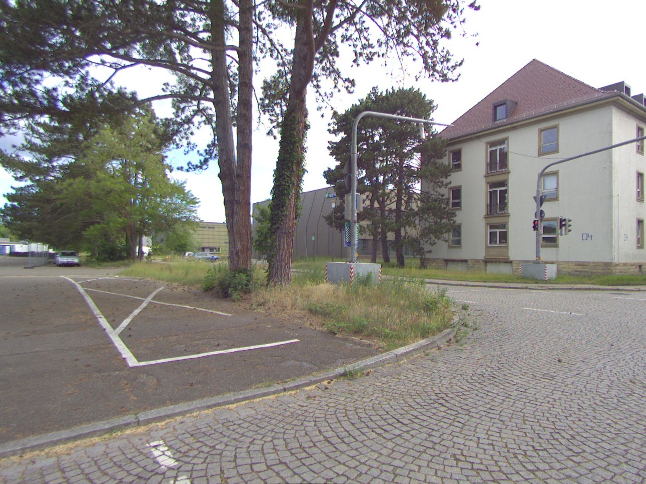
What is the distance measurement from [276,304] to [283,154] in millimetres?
4598

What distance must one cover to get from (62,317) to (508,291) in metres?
14.0

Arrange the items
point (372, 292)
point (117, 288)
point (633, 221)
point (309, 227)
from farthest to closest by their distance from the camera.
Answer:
point (309, 227), point (633, 221), point (117, 288), point (372, 292)

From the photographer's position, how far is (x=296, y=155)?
38.6 feet

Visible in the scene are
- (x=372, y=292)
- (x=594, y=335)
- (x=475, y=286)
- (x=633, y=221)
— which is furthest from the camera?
(x=633, y=221)

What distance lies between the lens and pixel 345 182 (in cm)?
1441

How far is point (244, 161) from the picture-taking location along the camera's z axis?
1160 cm

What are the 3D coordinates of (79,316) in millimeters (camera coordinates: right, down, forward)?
(-4892, 1431, 7824)

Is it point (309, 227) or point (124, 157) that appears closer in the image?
point (124, 157)

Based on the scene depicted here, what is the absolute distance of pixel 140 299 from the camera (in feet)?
32.6

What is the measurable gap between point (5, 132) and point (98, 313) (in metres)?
4.37

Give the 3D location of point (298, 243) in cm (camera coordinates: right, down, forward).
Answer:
(-378, 19, 6000)

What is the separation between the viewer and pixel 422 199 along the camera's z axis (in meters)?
35.2

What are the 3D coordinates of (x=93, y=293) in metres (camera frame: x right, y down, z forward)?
(-6.22, 1.35, 10.57)

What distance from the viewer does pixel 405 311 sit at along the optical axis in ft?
25.6

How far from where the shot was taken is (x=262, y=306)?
914cm

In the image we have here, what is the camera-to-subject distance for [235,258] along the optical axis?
1203 centimetres

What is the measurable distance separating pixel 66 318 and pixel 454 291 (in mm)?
12304

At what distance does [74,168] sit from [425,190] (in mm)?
34481

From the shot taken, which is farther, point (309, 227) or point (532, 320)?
point (309, 227)

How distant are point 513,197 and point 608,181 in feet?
21.9

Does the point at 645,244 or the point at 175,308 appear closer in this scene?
the point at 175,308

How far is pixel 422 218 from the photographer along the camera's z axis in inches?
1623
